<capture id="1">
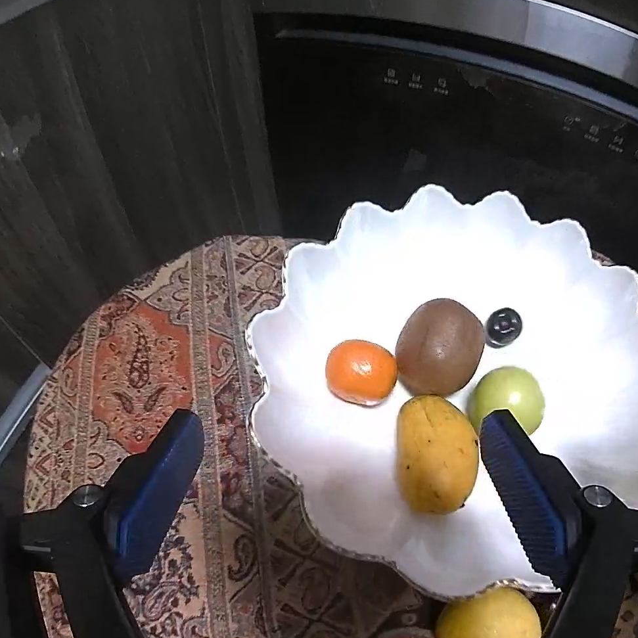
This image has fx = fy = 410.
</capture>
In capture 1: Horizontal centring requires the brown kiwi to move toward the left.
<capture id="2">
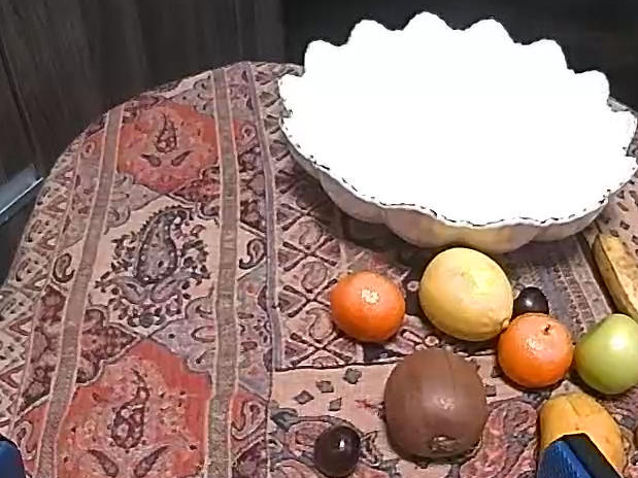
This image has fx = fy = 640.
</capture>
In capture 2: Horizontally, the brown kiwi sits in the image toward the right.
